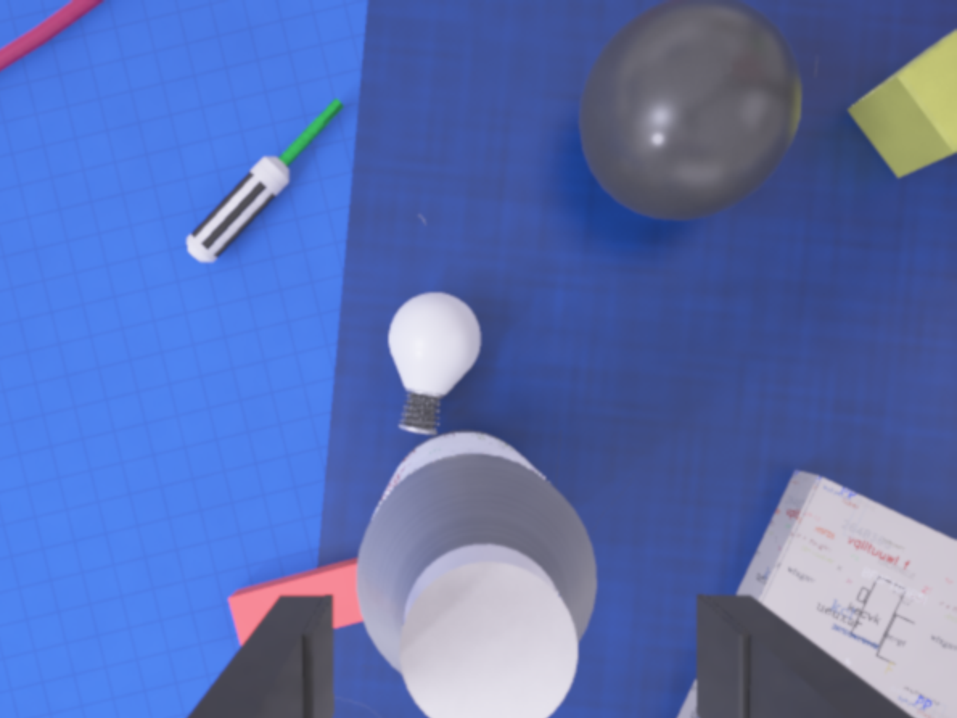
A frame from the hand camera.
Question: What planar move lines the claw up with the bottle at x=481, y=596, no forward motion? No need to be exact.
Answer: 1 centimetre left, then 1 centimetre up

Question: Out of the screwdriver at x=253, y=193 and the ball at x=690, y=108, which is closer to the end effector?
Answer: the ball

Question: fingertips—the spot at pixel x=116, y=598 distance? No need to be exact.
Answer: 20 centimetres

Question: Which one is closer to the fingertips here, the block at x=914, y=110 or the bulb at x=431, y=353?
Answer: the bulb

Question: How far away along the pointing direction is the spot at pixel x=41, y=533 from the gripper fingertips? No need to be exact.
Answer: 14 centimetres

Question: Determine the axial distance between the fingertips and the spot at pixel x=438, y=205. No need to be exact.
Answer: 14 centimetres

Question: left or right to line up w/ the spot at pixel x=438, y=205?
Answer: left

